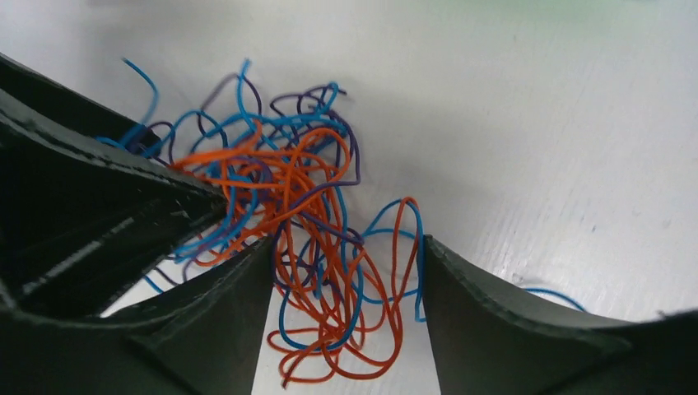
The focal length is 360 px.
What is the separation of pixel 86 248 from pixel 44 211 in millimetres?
20

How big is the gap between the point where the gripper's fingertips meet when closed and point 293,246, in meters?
0.036

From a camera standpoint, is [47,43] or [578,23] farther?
[47,43]

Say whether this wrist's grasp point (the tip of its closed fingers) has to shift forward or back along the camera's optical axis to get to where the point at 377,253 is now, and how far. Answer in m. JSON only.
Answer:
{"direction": "forward", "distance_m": 0.021}

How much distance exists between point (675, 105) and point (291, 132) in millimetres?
170

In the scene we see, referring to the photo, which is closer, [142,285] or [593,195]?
[593,195]

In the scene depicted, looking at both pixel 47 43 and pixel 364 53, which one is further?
pixel 47 43

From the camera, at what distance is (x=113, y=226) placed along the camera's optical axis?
4.94 inches

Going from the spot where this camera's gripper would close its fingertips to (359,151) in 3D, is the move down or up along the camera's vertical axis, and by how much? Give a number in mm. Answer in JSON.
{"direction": "up", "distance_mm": 40}

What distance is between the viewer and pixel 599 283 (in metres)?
0.152

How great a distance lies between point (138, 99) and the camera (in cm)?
19.8

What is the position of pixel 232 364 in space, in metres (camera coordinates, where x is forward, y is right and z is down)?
(0.095, -0.030, 0.045)

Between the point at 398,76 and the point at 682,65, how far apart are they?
11.9 centimetres

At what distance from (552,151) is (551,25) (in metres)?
0.057

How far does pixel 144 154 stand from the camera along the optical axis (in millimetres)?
185

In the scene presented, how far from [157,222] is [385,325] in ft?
0.364

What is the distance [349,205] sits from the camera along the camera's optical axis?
0.570 feet

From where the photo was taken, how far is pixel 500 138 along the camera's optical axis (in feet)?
0.527

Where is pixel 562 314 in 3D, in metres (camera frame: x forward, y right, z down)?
(0.067, 0.042, 0.023)

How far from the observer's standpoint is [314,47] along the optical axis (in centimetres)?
17.8

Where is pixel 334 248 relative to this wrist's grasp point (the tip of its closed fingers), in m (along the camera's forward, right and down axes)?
(0.019, -0.004, 0.006)

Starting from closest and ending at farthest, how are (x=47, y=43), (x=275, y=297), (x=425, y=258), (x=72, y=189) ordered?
(x=72, y=189)
(x=425, y=258)
(x=275, y=297)
(x=47, y=43)

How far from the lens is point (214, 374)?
0.082 meters

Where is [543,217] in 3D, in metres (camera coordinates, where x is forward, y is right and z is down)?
(0.157, 0.089, 0.009)

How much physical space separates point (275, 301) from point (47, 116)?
128mm

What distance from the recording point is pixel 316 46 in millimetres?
178

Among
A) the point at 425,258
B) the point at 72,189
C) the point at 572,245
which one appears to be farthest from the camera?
the point at 572,245
